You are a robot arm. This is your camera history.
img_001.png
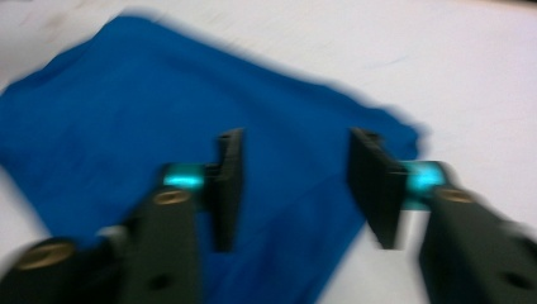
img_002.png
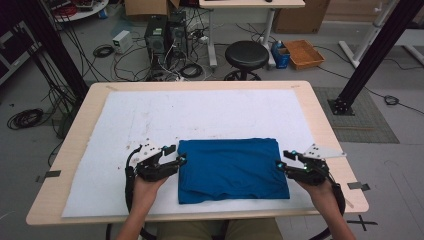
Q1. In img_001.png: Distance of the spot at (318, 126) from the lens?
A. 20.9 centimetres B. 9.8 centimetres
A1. A

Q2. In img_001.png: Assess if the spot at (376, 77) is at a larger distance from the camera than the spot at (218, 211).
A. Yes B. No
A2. A

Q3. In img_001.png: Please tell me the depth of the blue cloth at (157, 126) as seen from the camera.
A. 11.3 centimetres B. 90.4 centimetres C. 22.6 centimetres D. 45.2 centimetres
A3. C

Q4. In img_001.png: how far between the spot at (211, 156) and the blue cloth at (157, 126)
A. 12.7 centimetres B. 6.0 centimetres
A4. B

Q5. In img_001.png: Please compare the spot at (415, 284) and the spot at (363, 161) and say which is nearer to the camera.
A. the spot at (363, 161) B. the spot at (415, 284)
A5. A

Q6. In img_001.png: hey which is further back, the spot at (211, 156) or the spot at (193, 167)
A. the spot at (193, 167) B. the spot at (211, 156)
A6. B

